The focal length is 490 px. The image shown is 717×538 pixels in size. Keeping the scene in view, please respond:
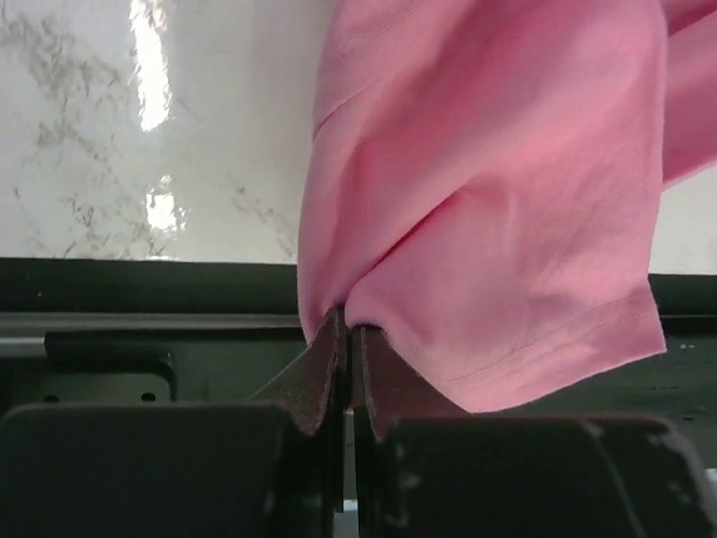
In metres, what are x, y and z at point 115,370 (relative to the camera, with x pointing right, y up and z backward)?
(-0.108, -0.045, -0.218)

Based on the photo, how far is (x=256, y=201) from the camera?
196mm

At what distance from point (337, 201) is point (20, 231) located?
0.126 meters

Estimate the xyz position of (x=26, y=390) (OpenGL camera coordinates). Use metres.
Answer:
(-0.143, -0.052, -0.209)

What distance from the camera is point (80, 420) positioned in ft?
0.111

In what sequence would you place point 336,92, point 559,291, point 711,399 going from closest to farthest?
point 336,92 → point 559,291 → point 711,399

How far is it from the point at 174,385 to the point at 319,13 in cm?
17.2

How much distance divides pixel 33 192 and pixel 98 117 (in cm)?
3.9

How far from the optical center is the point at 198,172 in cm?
18.7

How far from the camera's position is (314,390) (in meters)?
0.086

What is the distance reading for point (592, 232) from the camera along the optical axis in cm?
17.6

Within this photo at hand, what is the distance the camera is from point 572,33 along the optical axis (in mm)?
148

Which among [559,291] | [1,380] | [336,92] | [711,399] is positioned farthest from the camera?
[711,399]

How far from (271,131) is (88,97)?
6.4 centimetres

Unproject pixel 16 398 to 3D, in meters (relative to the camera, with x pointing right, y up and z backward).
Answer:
(-0.147, -0.056, -0.210)

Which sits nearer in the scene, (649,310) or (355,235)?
(355,235)

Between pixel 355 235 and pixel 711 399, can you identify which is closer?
pixel 355 235

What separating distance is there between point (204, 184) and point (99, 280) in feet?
0.211

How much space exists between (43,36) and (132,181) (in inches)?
2.10

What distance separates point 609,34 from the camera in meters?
0.149

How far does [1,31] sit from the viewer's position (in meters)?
0.153

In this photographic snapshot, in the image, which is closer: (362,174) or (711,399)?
(362,174)

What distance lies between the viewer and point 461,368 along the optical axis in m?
0.183
